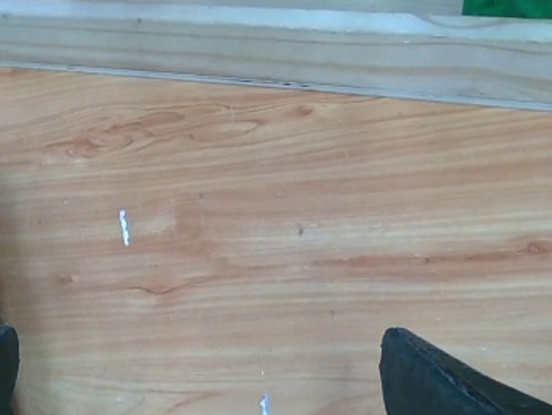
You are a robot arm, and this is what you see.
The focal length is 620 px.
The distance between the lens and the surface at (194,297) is 34.0 cm.
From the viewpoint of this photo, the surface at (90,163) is 40.2 cm away.
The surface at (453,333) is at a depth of 31.3 cm.
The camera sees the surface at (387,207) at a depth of 35.7 cm.
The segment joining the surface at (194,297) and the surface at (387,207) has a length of 12.1 cm.
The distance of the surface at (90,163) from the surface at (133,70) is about 7.8 cm.
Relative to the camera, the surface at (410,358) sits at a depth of 12.8 cm.
